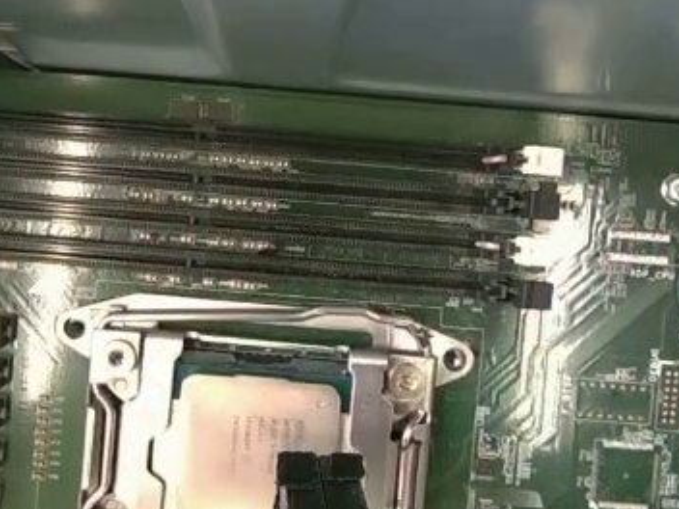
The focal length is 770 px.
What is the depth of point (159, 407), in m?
0.18
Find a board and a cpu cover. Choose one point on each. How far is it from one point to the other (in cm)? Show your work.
Board: at (622, 413), depth ≈ 18.9 cm
Cpu cover: at (259, 334), depth ≈ 18.7 cm
Offset across the image ≈ 9.2 cm
Depth offset = 18.9 - 18.7 = 0.2 cm
Distance = √(offset across the image² + depth offset²) = √(9.2² + 0.2²) = 9.2 cm
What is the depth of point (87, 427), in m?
0.18
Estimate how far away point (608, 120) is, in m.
0.19
